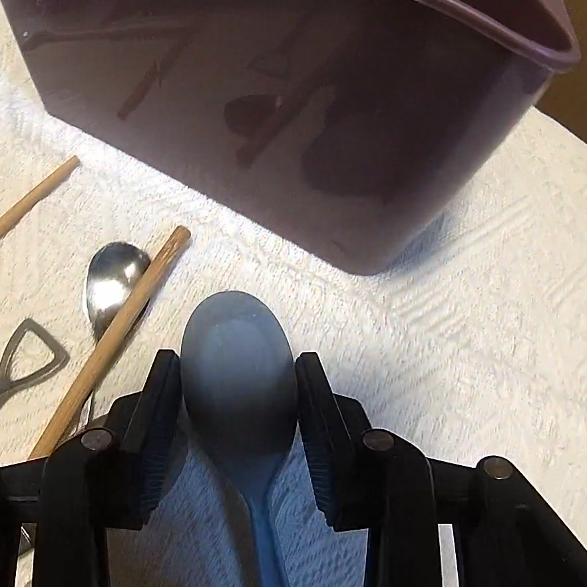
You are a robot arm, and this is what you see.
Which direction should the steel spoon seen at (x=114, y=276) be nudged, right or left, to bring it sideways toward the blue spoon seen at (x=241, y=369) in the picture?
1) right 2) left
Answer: 1
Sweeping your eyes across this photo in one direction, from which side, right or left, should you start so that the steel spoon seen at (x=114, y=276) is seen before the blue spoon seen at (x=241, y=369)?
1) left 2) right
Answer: 1
